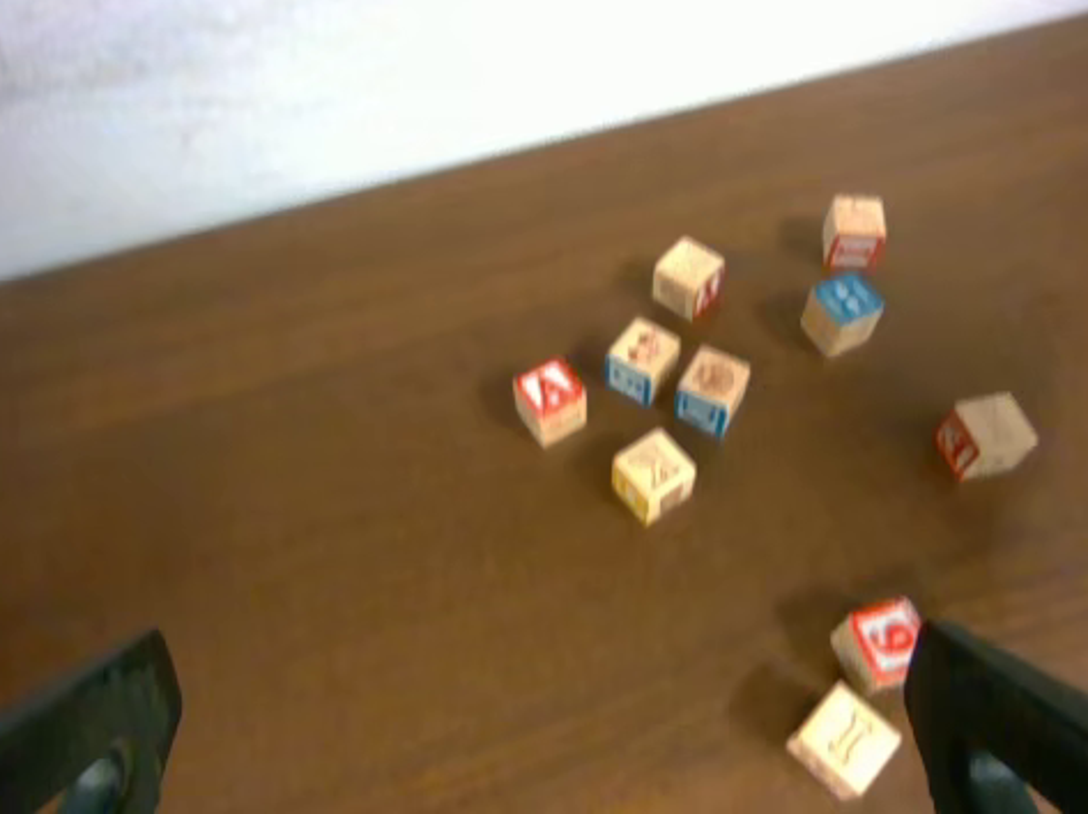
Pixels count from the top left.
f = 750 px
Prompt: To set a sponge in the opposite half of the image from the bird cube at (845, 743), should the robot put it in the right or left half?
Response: Left.

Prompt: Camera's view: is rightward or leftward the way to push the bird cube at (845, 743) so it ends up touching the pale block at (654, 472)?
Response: Leftward.

